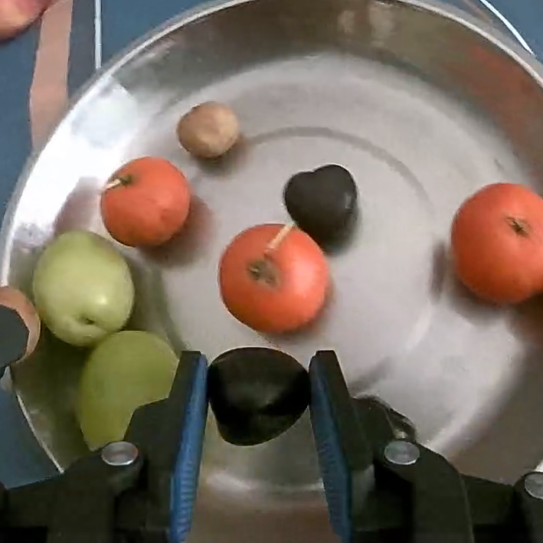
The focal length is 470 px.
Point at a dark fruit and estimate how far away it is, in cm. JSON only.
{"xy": [321, 200], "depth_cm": 16.2}
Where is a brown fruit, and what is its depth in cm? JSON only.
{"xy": [207, 129], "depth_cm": 18.8}
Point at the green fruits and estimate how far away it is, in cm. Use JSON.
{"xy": [83, 287], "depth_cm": 15.4}
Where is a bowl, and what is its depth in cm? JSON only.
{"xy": [408, 40], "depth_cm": 17.8}
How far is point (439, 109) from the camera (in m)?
0.179
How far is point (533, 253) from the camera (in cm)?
12.4
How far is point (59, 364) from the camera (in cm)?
16.9
